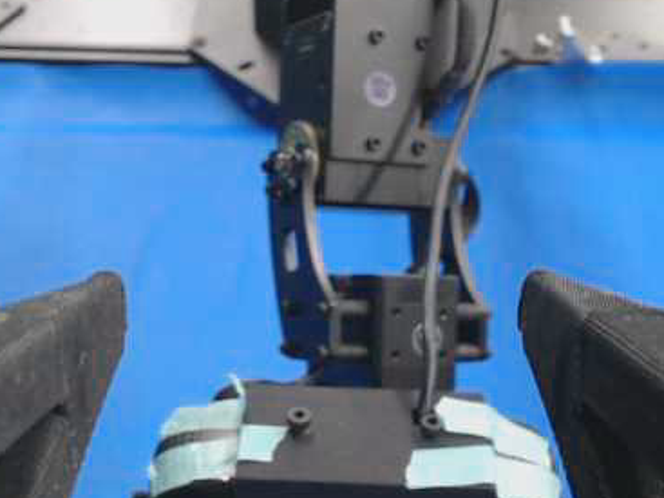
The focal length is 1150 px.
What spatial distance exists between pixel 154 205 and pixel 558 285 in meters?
0.490

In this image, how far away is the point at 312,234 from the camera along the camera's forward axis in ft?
1.064

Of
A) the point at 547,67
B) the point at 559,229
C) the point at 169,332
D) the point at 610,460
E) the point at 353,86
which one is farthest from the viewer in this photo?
the point at 547,67

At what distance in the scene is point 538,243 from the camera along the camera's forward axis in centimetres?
60.8

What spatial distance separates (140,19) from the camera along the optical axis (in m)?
0.766

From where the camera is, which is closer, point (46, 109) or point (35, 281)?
point (35, 281)

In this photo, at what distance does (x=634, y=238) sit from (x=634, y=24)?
0.706ft

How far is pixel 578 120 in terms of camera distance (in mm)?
679

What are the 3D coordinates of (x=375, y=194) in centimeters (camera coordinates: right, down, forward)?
(1.3, -1.6, 33.8)

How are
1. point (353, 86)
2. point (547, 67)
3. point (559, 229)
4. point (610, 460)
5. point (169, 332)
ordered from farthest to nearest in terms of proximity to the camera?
point (547, 67) > point (559, 229) > point (169, 332) > point (353, 86) > point (610, 460)

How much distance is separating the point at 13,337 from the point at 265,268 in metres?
0.461

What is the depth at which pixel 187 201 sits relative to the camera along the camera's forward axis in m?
0.625

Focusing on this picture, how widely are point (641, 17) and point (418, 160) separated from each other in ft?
1.602

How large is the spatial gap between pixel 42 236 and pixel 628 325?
509 mm

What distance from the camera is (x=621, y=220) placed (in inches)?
24.51

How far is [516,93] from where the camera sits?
68.8 centimetres

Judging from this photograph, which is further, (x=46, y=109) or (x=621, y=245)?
(x=46, y=109)

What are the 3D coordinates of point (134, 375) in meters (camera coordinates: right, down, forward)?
(-0.092, 0.059, 0.536)

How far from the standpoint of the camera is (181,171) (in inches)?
25.33

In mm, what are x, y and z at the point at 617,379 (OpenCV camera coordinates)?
(30, 14, 122)

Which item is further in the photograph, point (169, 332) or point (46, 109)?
point (46, 109)

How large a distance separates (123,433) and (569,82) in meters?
0.344

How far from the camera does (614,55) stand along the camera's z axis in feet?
2.434
